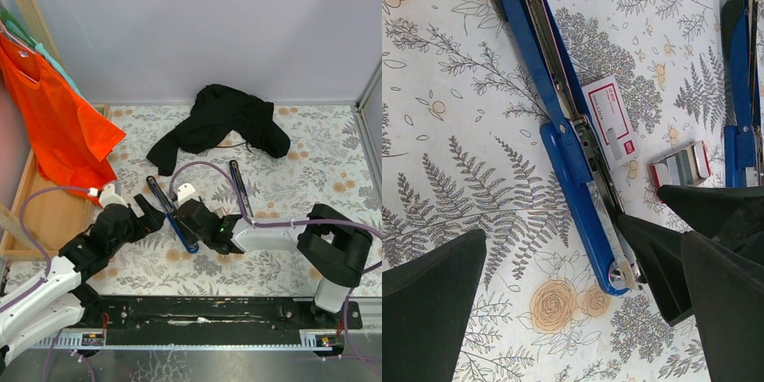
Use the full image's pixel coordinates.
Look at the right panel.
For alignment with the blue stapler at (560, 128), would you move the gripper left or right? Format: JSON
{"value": "left"}

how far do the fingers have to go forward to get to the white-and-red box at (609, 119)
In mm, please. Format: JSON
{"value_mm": 137}

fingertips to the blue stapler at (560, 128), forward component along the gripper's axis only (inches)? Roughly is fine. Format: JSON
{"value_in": 4}

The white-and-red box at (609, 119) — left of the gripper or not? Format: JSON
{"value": false}

